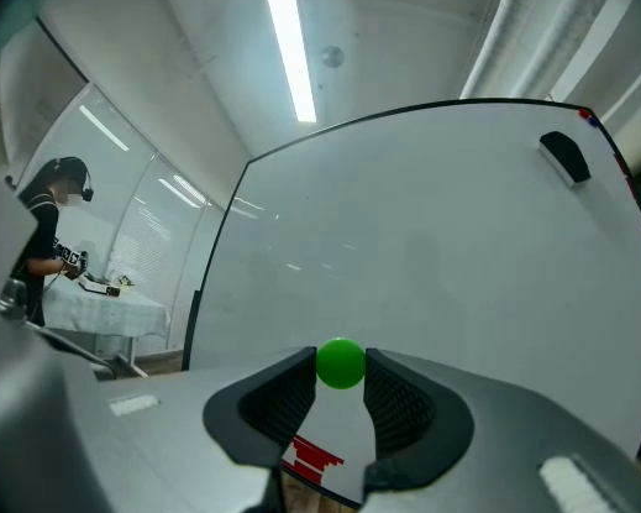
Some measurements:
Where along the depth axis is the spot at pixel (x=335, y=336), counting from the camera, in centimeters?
~31.2 cm.
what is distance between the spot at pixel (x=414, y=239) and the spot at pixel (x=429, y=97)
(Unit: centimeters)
~209.0 cm.
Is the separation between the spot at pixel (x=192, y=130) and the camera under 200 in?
Yep.
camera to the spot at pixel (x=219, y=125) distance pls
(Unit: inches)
~99.5 in.
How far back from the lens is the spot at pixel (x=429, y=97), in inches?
~52.5 in.
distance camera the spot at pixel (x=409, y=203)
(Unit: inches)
~12.3 in.
